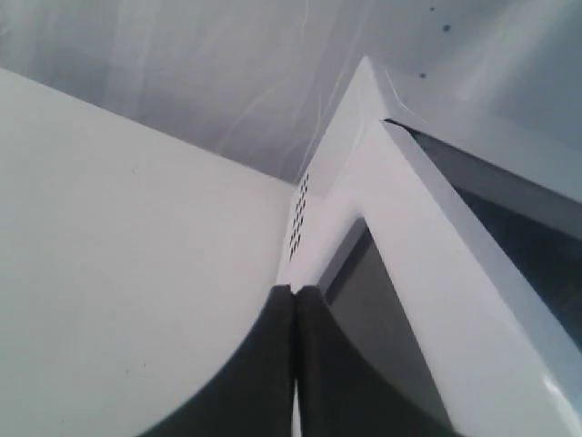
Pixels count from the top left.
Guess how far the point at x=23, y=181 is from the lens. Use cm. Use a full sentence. Relative to the camera, the point at x=23, y=181 sits at a depth of 50.8cm.
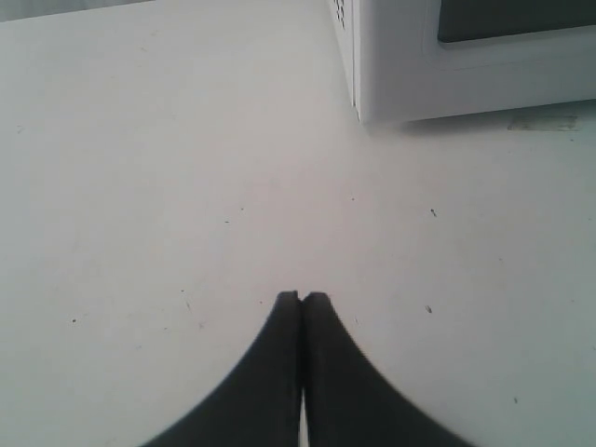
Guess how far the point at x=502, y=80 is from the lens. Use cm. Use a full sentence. Relative to the camera, the point at x=502, y=80 sits at a depth of 33.0cm.
